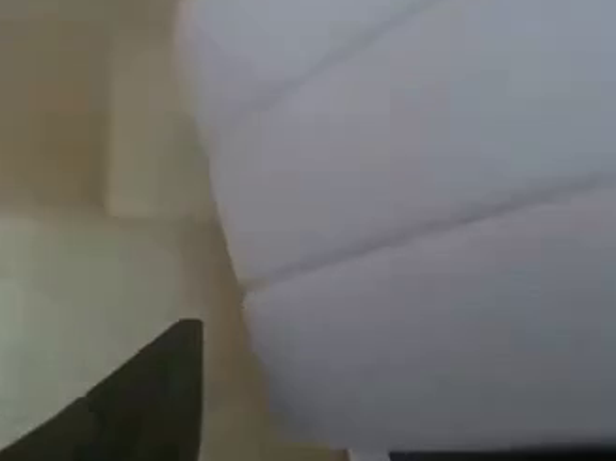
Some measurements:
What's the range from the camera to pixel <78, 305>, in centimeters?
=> Approximately 12.8cm.
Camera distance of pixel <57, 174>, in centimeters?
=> About 13.5cm from the camera.
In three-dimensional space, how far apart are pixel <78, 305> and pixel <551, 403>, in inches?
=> Approximately 3.8in.
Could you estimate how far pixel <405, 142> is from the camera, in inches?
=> Somewhere near 2.7in.
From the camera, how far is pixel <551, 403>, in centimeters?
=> Estimated at 6.5cm.
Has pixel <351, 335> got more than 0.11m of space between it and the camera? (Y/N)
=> N
